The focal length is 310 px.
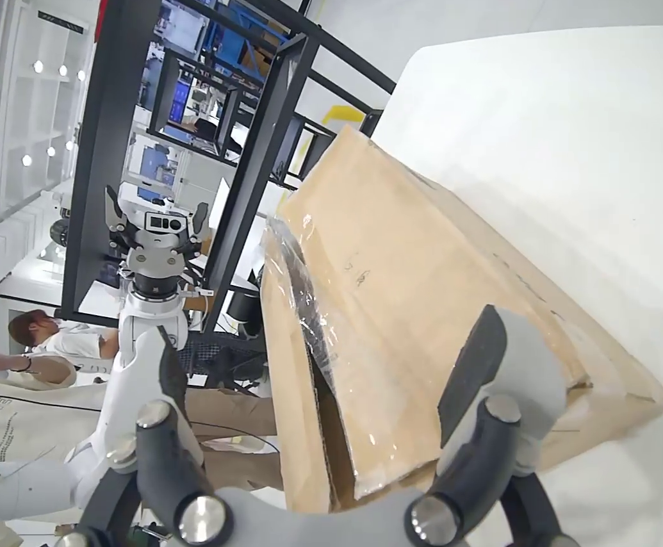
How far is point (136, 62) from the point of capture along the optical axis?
712mm

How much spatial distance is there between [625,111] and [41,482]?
2.907ft

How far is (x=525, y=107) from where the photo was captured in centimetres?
33.6

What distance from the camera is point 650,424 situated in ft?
0.601

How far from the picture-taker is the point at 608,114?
0.259 m

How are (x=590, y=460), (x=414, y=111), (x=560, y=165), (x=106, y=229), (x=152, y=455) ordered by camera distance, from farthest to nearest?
(x=106, y=229) > (x=414, y=111) > (x=560, y=165) > (x=590, y=460) > (x=152, y=455)

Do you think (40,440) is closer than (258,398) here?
Yes

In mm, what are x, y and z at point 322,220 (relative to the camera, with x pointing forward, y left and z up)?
(293, 10, 47)

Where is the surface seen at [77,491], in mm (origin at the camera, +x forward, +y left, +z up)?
(470, 427, -365)

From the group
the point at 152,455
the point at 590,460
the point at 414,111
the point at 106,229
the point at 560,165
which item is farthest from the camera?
the point at 106,229

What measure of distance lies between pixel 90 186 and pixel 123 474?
0.751 m

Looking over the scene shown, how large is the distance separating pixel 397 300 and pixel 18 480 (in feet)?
2.192

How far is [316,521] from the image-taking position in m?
0.056

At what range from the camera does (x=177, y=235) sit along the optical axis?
1.493 feet

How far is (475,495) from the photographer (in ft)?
0.188

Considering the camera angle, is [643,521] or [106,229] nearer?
[643,521]

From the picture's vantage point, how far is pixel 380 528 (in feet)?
0.178

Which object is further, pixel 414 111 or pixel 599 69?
pixel 414 111

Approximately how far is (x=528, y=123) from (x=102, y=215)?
92.7cm

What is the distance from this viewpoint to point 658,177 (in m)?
0.218

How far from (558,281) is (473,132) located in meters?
0.229

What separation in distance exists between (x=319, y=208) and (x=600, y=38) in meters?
0.322

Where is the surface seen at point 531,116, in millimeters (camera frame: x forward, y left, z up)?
(327, -215, 168)
